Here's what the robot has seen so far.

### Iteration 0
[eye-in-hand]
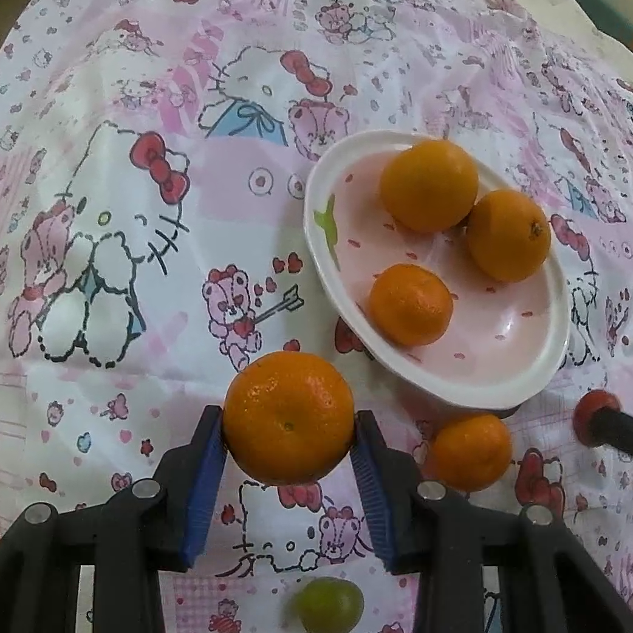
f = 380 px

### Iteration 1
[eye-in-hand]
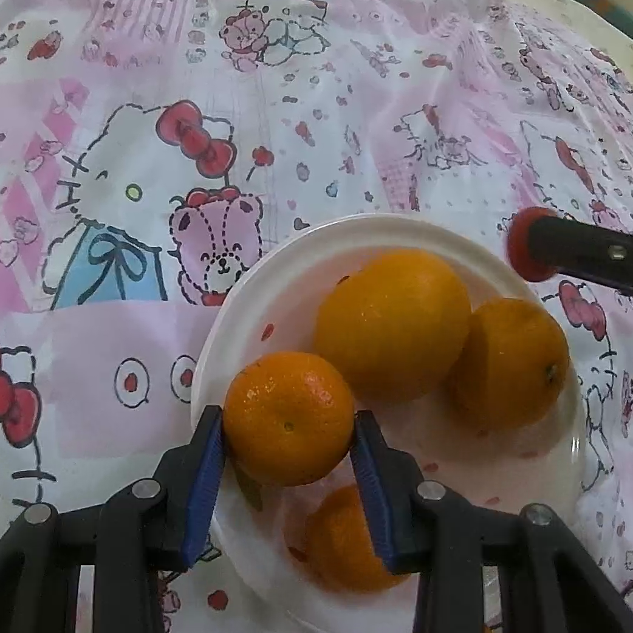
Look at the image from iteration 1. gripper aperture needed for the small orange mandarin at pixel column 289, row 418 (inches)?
I'd put it at 1.5 inches.

